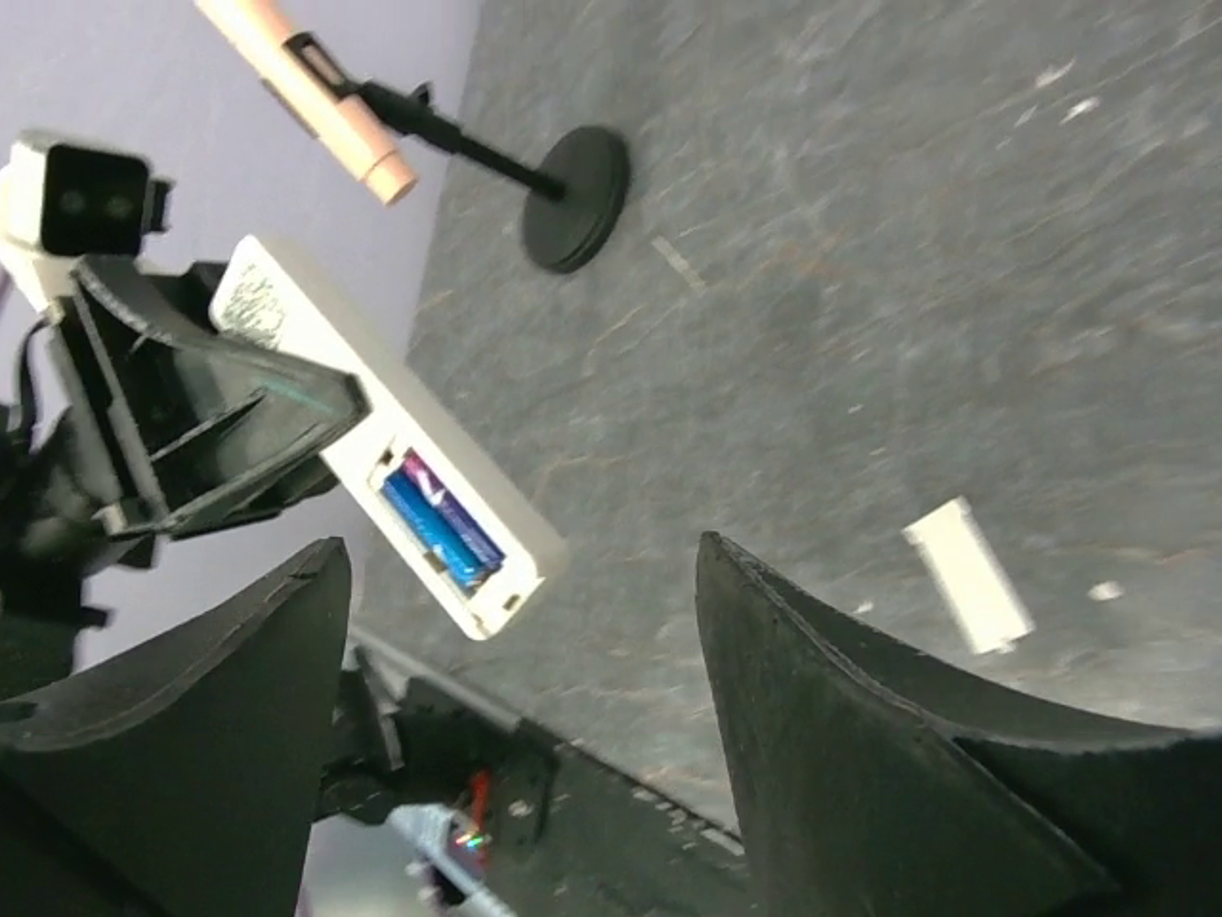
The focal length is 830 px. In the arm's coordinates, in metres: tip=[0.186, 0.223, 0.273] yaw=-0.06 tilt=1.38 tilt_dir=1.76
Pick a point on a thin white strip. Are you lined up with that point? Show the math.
Thin white strip: pixel (946, 535)
Spot straight below the gripper: (1099, 663)
Gap right in the image ≈ -0.047 m
Gap up in the image ≈ 0.059 m
Image right, in the arm's axes = (cos(yaw), sin(yaw)) = (cos(-0.06), sin(-0.06)) = (0.998, -0.060)
Image up, in the arm's axes = (-sin(yaw), cos(yaw)) = (0.060, 0.998)
Move = gap right * image right + gap up * image up = -0.047 * (0.998, -0.060) + 0.059 * (0.060, 0.998) = (-0.043, 0.062) m
New position = tip + move = (0.186, 0.223) + (-0.043, 0.062) = (0.143, 0.285) m
Distance to move = sqrt((-0.043)^2 + 0.062^2) = 0.075 m
Lined up (within 0.02 m)? 0.075 >= 0.02, so no
